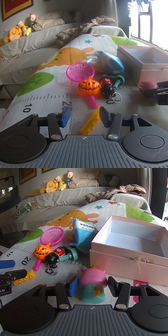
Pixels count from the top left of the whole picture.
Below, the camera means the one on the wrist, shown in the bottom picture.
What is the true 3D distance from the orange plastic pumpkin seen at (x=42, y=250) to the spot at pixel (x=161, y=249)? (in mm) 354 millimetres
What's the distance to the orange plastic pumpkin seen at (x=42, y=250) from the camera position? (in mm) 227 millimetres
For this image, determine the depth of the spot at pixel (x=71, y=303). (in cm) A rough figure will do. 15 centimetres
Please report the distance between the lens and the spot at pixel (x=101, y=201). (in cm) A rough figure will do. 57 centimetres
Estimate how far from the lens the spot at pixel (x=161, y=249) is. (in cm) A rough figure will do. 24 centimetres
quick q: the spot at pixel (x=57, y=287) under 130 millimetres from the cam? Yes
